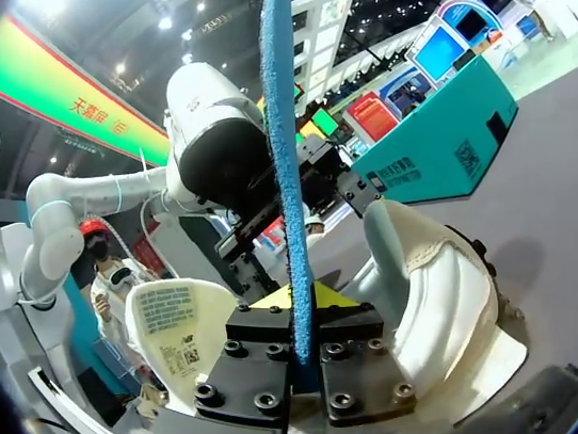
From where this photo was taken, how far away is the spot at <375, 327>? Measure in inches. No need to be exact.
Roughly 3 in.
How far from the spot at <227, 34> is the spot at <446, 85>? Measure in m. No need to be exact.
About 6.59 m, straight-line.
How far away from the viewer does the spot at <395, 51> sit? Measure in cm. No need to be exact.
Estimated at 649 cm.
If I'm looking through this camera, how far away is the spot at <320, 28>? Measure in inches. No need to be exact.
I'd say 210 in.
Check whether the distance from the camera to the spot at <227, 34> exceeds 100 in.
yes
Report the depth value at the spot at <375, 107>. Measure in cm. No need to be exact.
It's roughly 669 cm from the lens.
